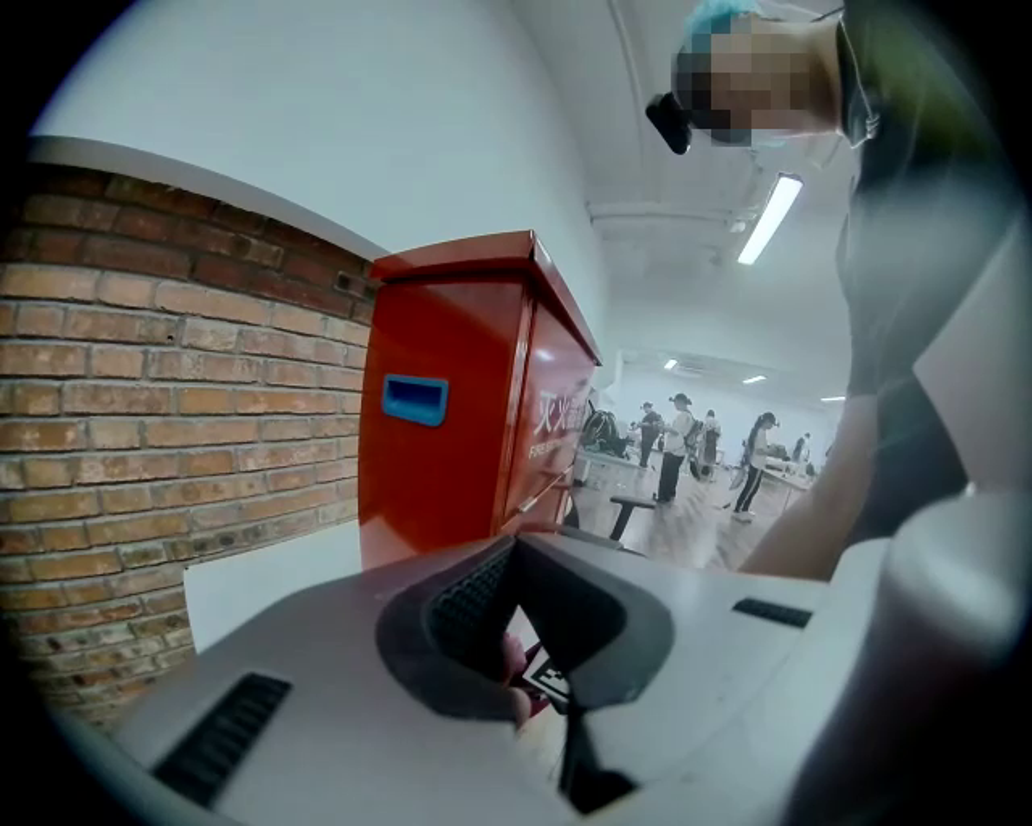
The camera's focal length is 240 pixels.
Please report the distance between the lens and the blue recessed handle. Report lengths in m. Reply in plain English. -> Maybe 0.2 metres.
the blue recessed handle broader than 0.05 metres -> no
